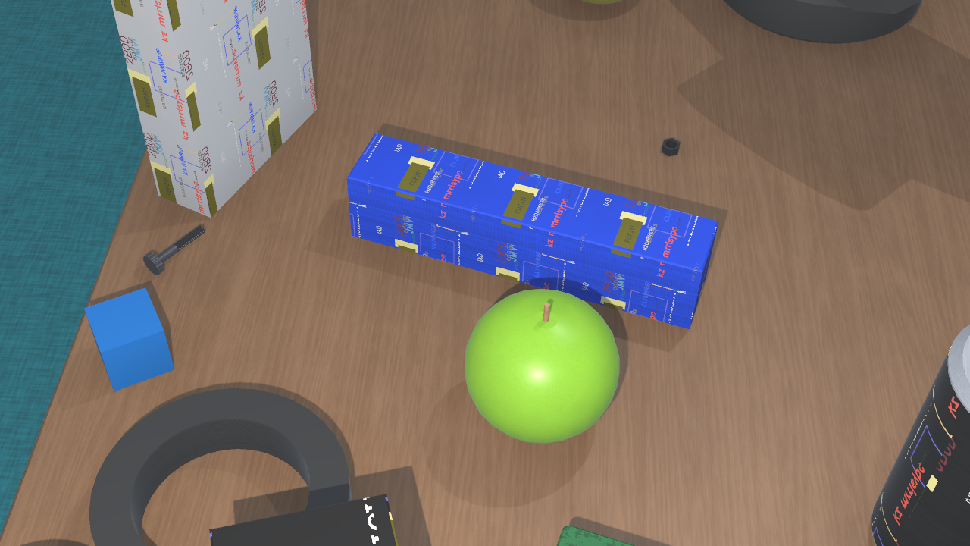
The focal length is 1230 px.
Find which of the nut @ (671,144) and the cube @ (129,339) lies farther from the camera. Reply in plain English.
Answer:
The nut is the farther one.
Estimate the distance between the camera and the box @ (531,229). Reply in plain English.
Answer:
That's 0.610 m.
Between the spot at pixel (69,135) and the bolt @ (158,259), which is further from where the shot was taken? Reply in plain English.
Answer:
Looks like the spot at pixel (69,135).
